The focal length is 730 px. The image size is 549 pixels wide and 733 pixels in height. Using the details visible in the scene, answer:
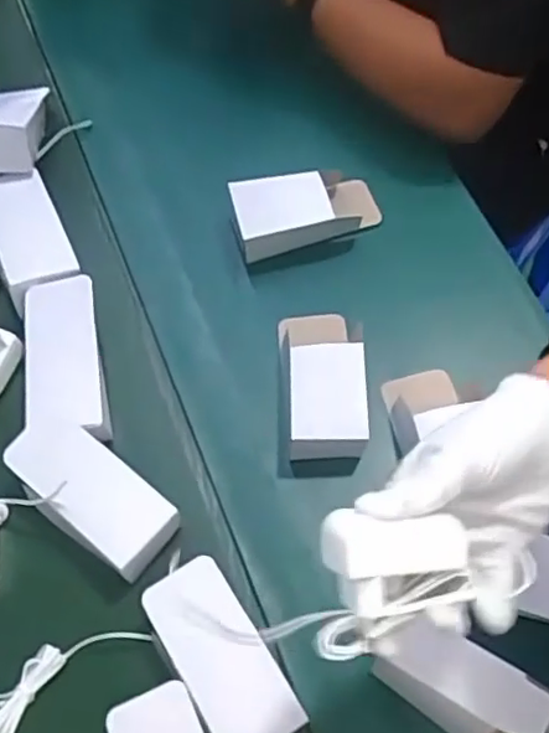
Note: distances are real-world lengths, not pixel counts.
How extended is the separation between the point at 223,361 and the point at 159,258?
0.448 ft

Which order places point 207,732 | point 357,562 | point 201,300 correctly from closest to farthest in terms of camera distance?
1. point 357,562
2. point 207,732
3. point 201,300

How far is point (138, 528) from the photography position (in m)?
0.562

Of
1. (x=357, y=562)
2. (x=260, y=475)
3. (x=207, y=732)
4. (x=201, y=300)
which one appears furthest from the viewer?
(x=201, y=300)

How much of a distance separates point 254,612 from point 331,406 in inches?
6.98

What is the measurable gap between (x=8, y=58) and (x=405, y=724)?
34.45 inches

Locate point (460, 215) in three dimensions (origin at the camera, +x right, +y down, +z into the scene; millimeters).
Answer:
(182, -145, 741)

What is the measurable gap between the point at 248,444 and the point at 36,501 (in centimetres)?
18.4

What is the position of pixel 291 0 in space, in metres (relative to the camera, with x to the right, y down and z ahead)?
(0.018, -0.367, 0.801)

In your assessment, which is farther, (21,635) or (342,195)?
(342,195)

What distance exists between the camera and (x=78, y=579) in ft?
1.920

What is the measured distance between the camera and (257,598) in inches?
22.41

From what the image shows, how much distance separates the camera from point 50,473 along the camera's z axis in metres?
0.585

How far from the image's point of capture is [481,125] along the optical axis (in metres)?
0.768

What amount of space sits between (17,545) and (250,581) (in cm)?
20.1

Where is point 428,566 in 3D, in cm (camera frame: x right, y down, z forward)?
(6.7, 8.8, 31.2)

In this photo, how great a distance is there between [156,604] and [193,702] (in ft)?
0.250

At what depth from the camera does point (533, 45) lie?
2.623 ft

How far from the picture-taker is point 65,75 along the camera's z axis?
902 millimetres

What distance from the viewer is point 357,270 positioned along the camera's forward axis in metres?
0.731

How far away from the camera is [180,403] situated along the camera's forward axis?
0.663m

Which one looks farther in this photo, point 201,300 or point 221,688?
point 201,300
